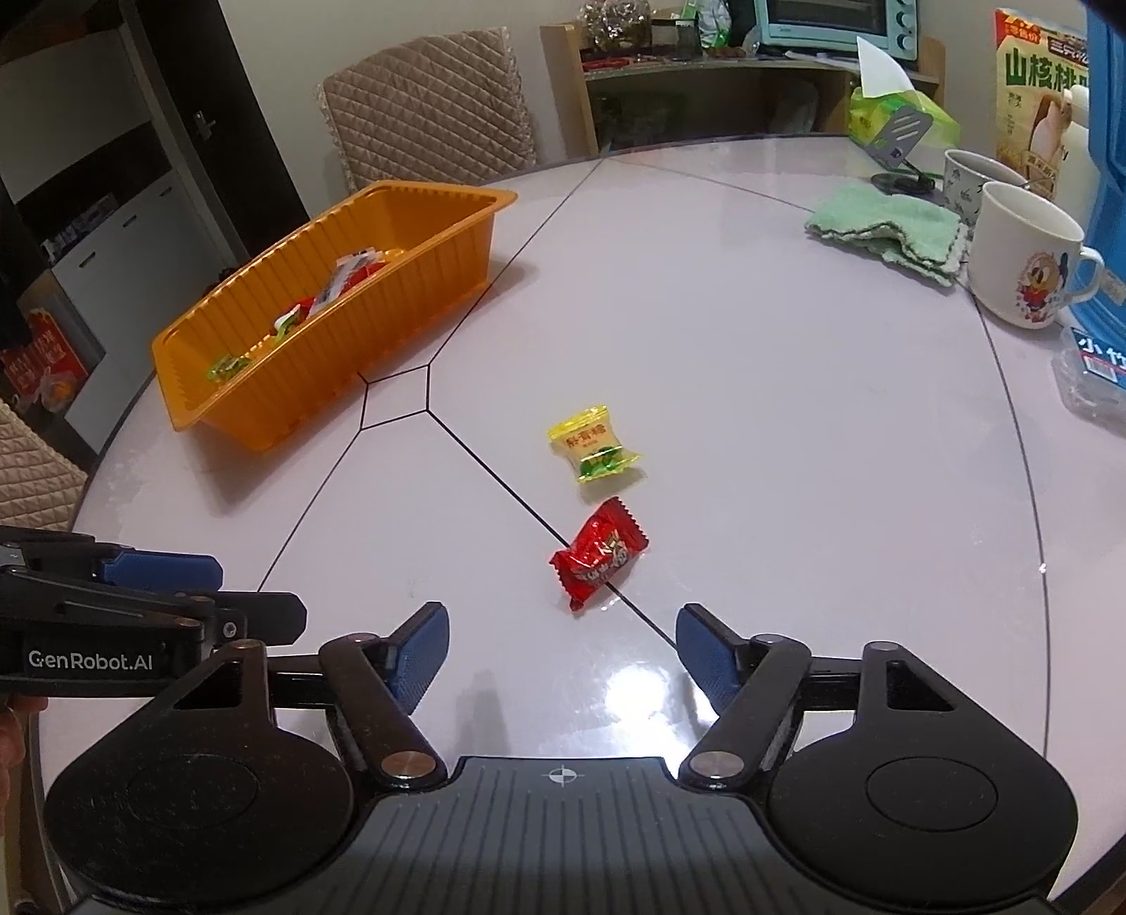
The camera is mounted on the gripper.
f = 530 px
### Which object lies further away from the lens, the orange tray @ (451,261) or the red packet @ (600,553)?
The orange tray, I'd say.

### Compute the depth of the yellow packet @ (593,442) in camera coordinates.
Roughly 24.2 centimeters from the viewpoint.

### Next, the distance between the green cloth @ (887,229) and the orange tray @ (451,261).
I'd say 31.9 centimeters.

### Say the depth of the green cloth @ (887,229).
Roughly 29.7 centimeters from the viewpoint.

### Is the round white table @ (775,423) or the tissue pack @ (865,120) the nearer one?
The nearer one is the round white table.

